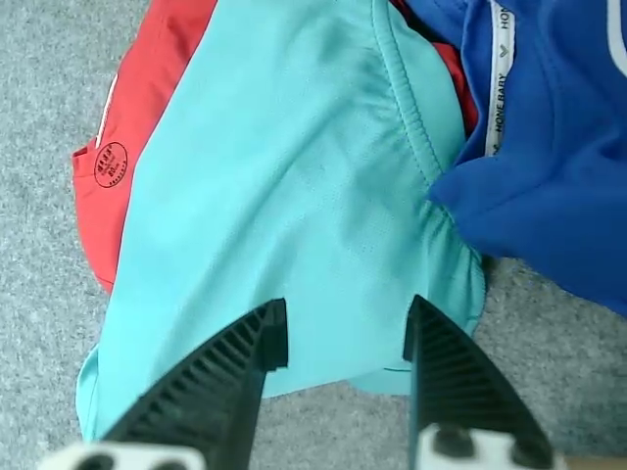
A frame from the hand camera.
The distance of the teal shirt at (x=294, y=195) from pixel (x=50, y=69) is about 236 millimetres.
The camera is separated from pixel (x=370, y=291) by 190 millimetres.
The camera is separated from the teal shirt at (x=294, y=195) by 191 millimetres.
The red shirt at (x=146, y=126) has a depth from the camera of 241 millimetres.
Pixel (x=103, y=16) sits 297 millimetres from the camera.
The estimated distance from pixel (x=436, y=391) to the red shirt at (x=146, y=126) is 210 millimetres.
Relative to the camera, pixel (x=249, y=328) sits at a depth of 114 millimetres.
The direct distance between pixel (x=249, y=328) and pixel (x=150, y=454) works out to 44 millimetres.
